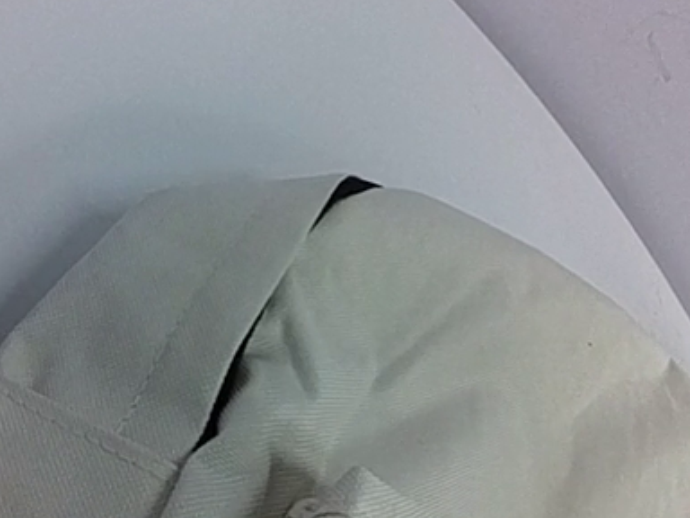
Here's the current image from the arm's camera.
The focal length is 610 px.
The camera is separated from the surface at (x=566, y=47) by 523mm.
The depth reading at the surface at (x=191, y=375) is 133mm.
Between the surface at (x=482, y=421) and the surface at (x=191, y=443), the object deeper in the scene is the surface at (x=482, y=421).
